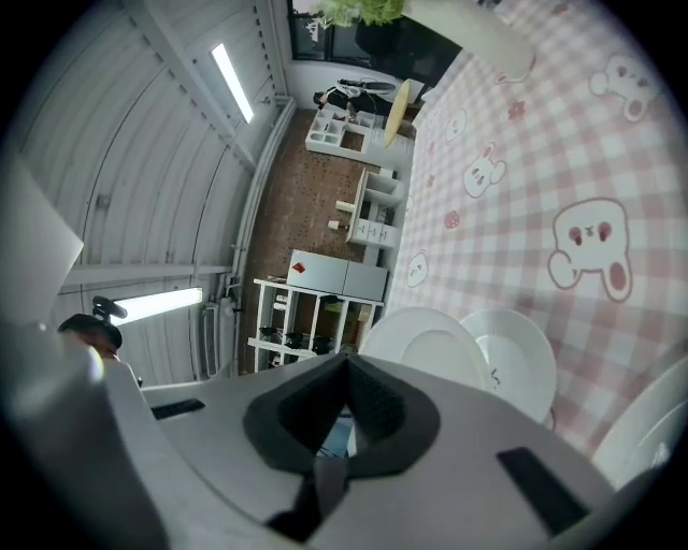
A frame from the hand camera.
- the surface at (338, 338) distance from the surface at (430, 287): 237.5 cm.
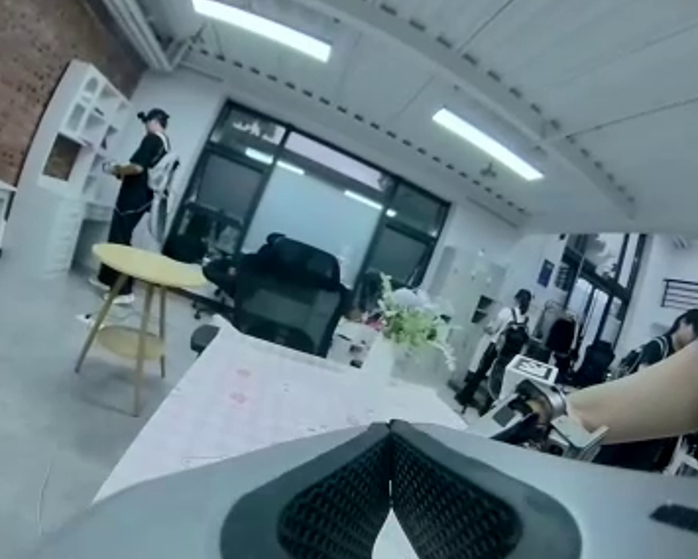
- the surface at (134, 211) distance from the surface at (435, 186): 364.5 cm.
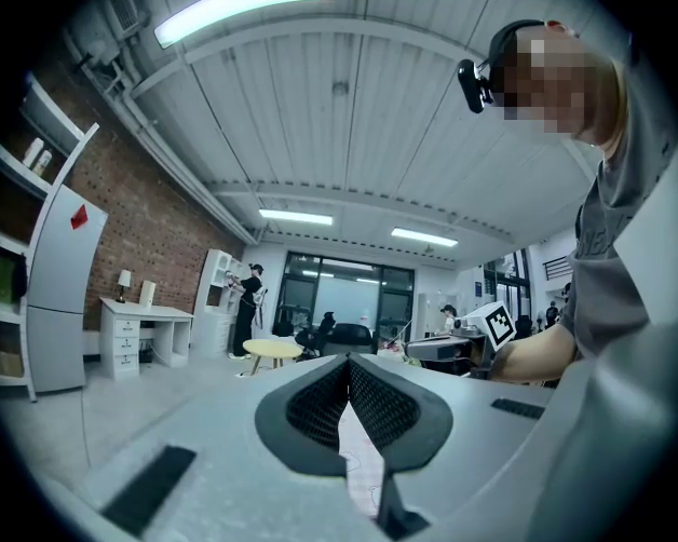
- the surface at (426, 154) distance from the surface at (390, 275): 319.7 cm.
